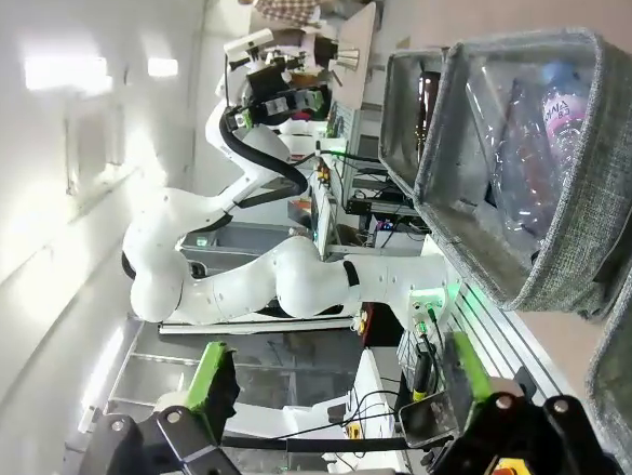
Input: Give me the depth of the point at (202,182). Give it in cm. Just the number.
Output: 541.2
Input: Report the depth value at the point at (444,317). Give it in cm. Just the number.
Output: 83.7
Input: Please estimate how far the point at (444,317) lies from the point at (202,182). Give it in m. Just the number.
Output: 5.054
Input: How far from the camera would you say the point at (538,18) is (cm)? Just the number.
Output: 36.5
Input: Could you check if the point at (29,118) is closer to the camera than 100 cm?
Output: nope
